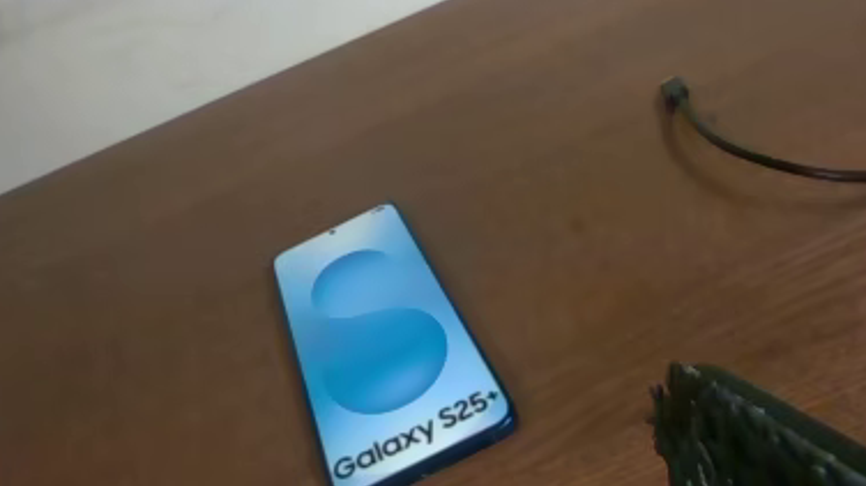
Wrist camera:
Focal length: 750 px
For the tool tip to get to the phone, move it 3 cm right, 15 cm down and 15 cm forward.
